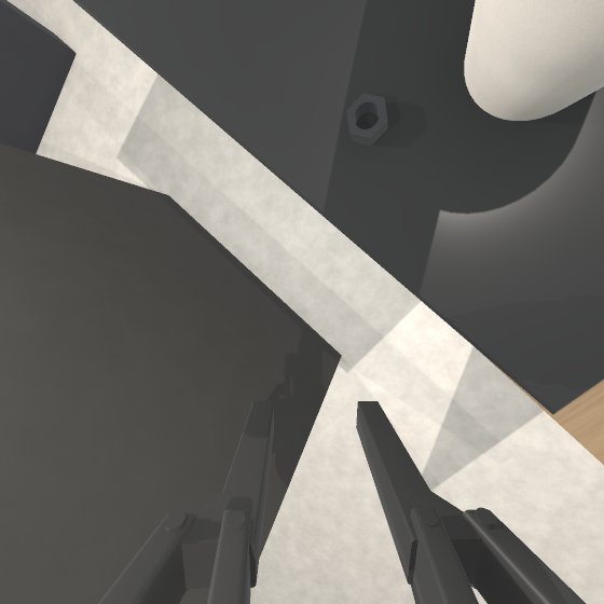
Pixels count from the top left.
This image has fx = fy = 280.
how far the spot at pixel <38, 49> from the spot at pixel <287, 302>
In meters, please. Digits only.
=> 1.374
How far is the nut at <361, 109> from me, looking through this camera, in meters? Digits only.
=> 0.146
Can you tell if the spot at pixel <70, 341> is closer to the camera than the spot at pixel <85, 408>? True or false?
=> False
Which is further into the scene, the spot at pixel <287, 302> or the spot at pixel <552, 186>?
=> spot at pixel <287, 302>
Depth to the spot at pixel <38, 49>, please. In meters, please. Digits only.
=> 1.076
